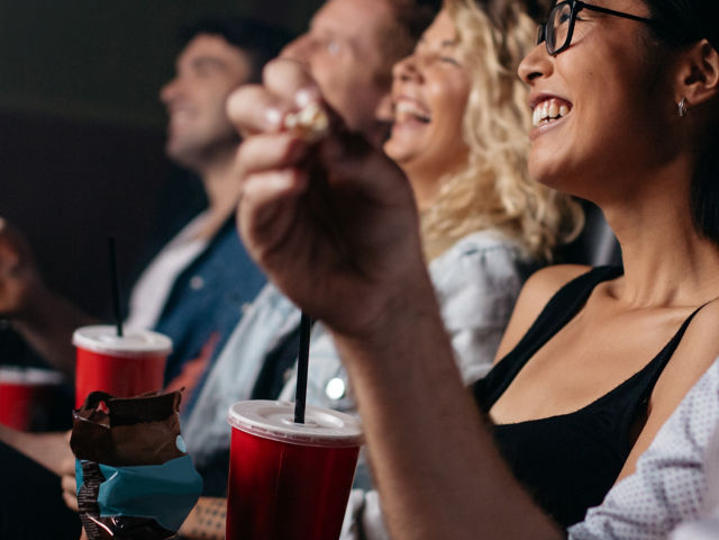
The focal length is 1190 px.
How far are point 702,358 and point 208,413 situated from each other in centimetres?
116

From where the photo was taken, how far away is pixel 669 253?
1.39 m

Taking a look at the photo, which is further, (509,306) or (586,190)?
(509,306)

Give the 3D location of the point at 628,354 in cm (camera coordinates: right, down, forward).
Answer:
(30, 9, 129)

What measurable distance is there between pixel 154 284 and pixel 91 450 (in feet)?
6.24

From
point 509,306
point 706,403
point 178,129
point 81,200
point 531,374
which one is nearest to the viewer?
point 706,403

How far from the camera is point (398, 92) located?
2.17 meters

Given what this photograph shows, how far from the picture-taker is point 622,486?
102cm

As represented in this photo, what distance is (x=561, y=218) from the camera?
6.27 feet

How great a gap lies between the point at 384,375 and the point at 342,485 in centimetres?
23

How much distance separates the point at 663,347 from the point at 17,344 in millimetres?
1506

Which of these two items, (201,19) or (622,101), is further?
(201,19)

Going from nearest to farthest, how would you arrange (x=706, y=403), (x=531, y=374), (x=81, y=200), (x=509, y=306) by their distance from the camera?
(x=706, y=403) < (x=531, y=374) < (x=509, y=306) < (x=81, y=200)

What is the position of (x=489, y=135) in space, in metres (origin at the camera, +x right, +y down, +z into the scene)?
(0.22, -0.22, 1.96)

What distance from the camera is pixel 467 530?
918 mm

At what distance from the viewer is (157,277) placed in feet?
9.69

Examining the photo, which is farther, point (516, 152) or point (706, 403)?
point (516, 152)

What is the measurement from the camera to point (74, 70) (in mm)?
3797

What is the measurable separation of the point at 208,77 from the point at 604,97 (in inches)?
76.0

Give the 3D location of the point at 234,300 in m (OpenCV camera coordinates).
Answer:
(-0.25, 0.06, 2.46)

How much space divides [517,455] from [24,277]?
146cm

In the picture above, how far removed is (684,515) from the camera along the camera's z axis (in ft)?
3.13

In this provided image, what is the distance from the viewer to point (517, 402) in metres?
1.41
